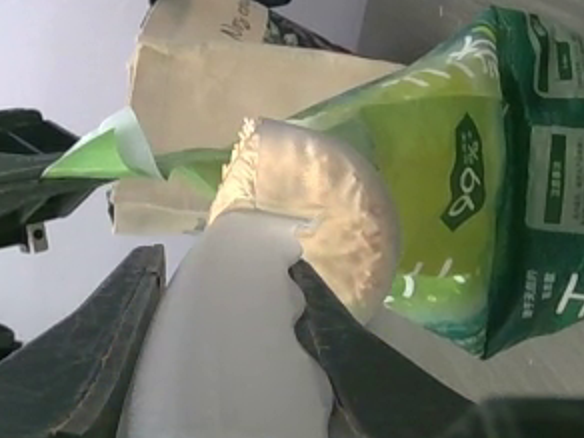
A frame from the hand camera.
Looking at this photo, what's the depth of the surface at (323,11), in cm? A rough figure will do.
93

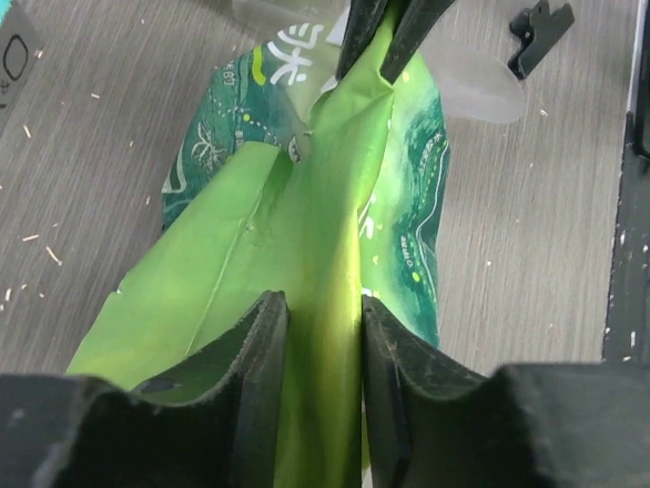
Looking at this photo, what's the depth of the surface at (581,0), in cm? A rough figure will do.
44

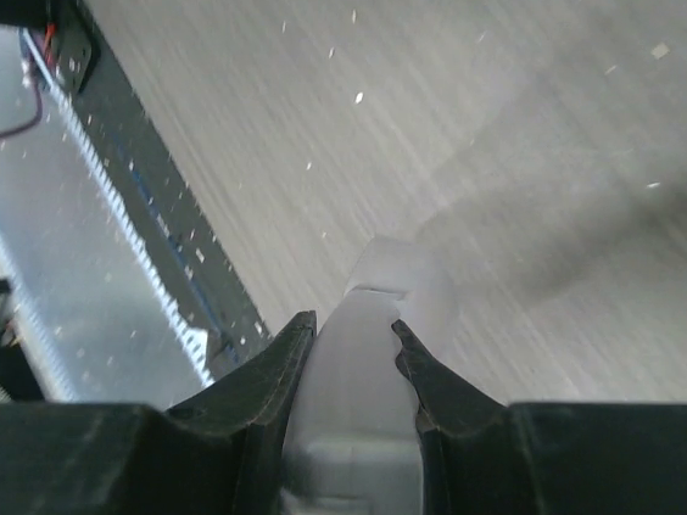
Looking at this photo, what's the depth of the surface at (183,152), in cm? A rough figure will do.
43

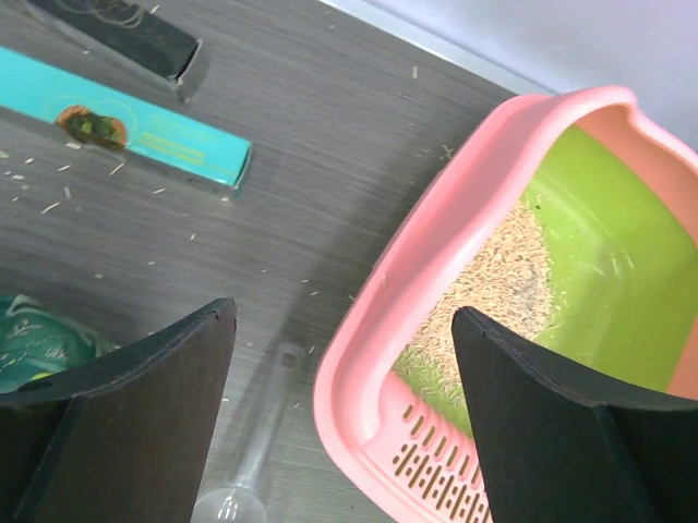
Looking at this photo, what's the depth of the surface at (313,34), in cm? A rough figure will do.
41

